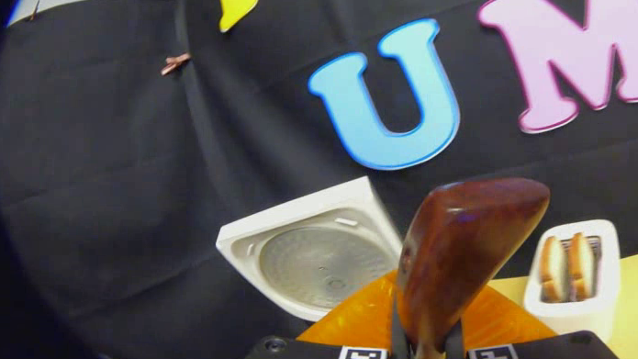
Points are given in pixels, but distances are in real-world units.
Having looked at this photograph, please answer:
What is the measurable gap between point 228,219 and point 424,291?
0.99m

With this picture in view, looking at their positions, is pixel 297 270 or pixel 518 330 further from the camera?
pixel 297 270

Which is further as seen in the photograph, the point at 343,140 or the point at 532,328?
the point at 343,140

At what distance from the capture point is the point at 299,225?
37.3cm

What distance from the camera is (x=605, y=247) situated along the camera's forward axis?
0.26 metres

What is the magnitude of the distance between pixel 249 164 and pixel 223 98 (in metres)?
0.23

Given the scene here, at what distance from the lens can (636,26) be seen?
217mm

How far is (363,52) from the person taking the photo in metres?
0.58

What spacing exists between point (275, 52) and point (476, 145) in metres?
0.55

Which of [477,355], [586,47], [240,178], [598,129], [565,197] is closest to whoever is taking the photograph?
[477,355]

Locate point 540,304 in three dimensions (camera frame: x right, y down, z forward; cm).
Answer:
(25.2, 19.8, 26.6)

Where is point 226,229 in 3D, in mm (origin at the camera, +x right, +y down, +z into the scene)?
(-135, 82, 399)

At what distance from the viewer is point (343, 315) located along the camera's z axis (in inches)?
4.15

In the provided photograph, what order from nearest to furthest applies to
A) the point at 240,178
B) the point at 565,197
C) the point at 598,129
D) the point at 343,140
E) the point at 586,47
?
the point at 586,47, the point at 598,129, the point at 565,197, the point at 343,140, the point at 240,178

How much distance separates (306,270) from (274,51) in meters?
0.58

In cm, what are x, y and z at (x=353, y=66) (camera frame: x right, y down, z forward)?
(6.6, -27.7, 60.1)

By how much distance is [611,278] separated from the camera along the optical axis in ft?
0.69

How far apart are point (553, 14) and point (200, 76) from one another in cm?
97.0

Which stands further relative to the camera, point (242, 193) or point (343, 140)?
point (242, 193)

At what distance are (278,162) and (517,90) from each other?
0.61 meters

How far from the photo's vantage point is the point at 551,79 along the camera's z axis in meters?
0.38

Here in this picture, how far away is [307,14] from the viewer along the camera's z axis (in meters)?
0.60

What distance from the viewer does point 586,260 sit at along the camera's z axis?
25.2cm
